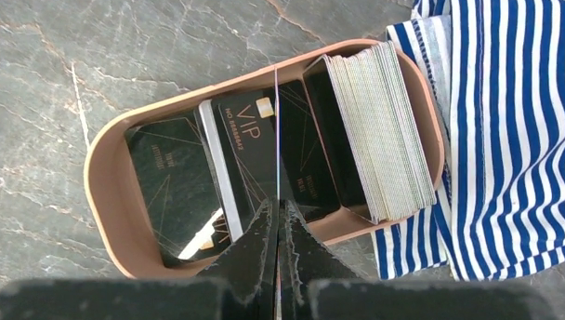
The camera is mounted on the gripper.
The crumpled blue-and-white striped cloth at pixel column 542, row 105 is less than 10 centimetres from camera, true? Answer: No.
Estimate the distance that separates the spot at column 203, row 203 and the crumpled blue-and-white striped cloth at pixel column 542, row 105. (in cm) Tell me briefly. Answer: I get 20.0 centimetres.
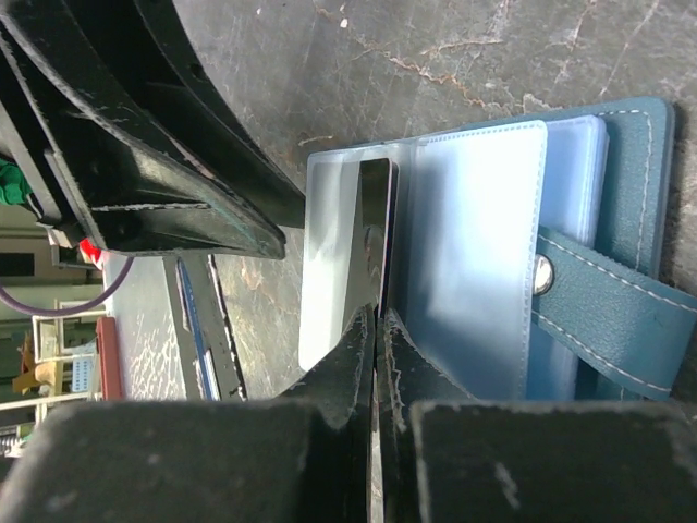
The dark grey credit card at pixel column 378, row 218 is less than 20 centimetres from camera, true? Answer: Yes.
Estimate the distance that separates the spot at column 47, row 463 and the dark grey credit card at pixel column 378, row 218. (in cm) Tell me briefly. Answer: I get 13.3 centimetres.
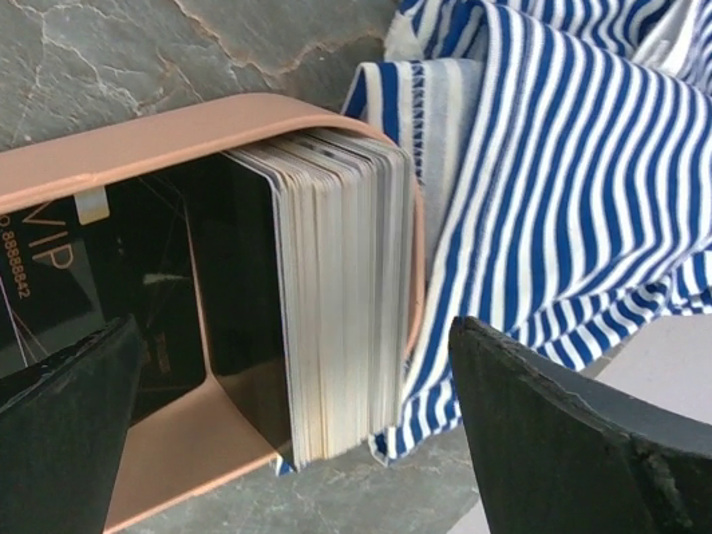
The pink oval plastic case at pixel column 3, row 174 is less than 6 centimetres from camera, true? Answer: No.
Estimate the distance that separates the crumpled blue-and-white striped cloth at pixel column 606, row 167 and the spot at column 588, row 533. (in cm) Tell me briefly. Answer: I get 16.2 centimetres.
